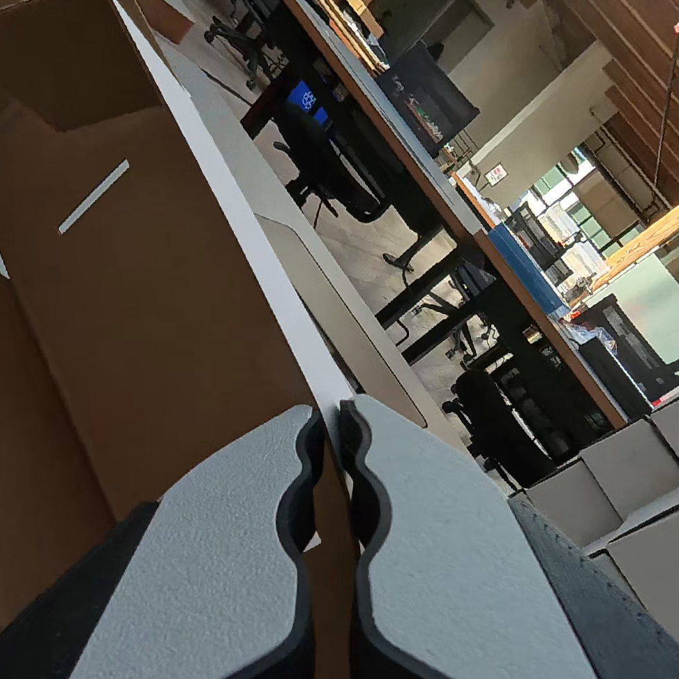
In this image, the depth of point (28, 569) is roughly 168 millimetres.
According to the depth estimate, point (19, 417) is 206 millimetres from the camera.
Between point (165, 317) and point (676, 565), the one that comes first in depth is point (165, 317).
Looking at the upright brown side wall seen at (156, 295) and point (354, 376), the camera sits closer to the upright brown side wall seen at (156, 295).
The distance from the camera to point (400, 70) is 2814 millimetres.
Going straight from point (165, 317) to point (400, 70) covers 2880 millimetres.
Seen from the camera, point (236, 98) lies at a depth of 4137 millimetres.
